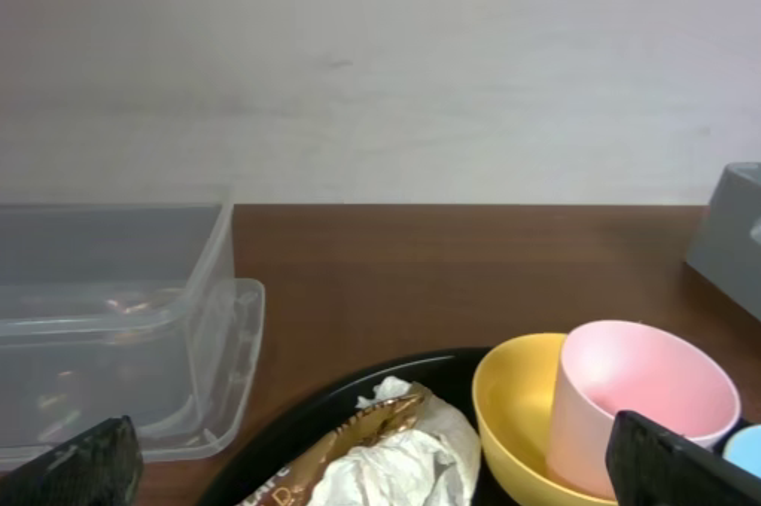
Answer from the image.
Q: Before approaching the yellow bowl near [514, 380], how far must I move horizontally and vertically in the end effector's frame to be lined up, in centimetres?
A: right: 8.6 cm and down: 12.5 cm
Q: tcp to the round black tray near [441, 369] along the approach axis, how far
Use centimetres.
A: around 20.2 cm
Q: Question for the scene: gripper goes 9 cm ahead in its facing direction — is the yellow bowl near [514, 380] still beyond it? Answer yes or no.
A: yes
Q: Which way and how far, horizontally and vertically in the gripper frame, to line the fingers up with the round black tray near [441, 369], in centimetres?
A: right: 4.5 cm and down: 14.0 cm
